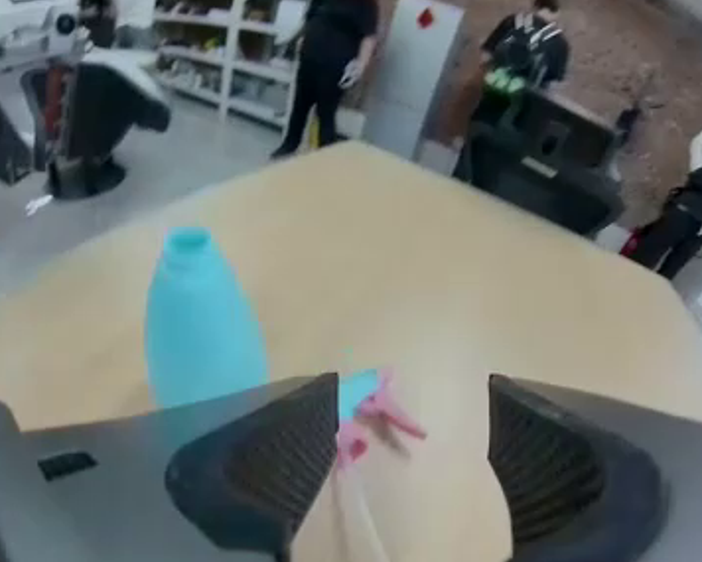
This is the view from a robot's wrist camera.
measured depth of the brick wall at (614, 40) = 1.42 m
nearer to lens (the spot at (576, 95) / the spot at (393, 0)) = The spot at (576, 95)
farther target (the spot at (531, 60), the spot at (618, 233)) = The spot at (618, 233)
